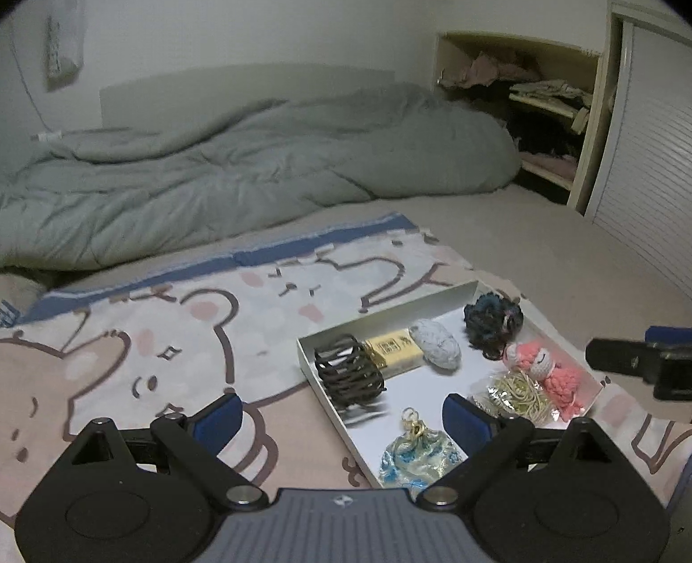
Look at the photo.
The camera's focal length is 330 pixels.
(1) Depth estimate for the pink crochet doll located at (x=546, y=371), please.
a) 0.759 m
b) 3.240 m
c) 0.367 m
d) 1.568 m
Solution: c
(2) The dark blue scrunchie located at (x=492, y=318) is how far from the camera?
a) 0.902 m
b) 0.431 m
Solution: b
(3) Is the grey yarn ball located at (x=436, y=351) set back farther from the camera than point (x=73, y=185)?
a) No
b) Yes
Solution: a
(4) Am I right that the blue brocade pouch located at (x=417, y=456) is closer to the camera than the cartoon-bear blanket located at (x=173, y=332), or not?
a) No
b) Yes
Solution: b
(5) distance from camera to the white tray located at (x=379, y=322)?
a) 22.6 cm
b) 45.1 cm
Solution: b
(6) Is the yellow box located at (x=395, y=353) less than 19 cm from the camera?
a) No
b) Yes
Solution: a
